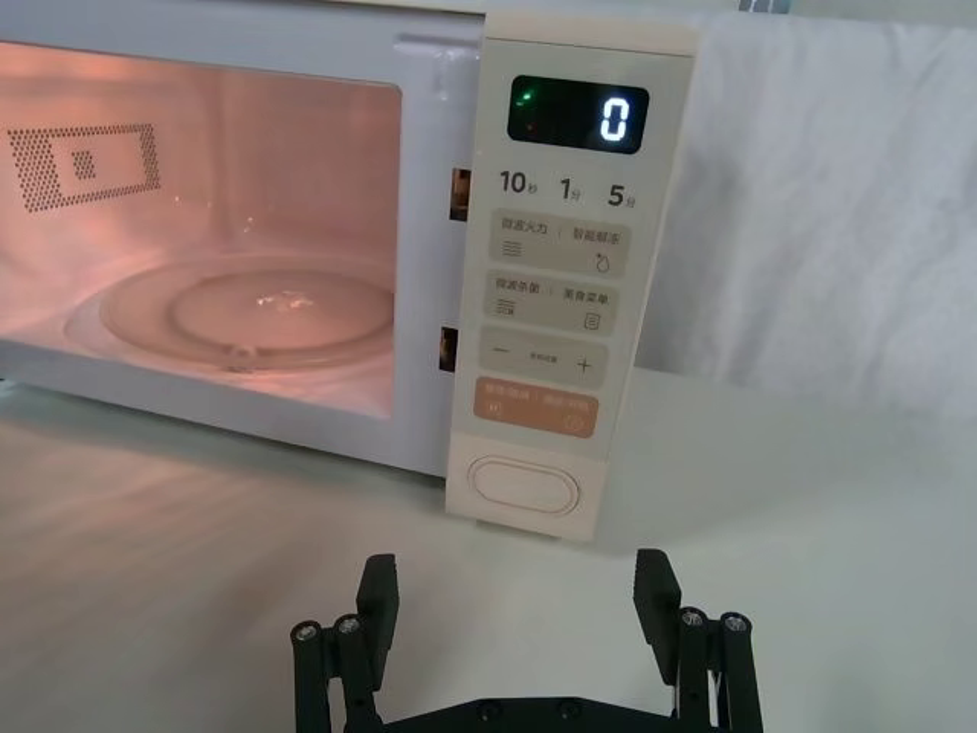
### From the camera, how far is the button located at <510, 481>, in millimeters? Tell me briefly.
From the lens, the button located at <510, 481> is about 310 mm away.

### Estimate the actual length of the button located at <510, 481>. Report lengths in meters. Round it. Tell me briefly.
A ruler laid along the button located at <510, 481> would read about 0.06 m.

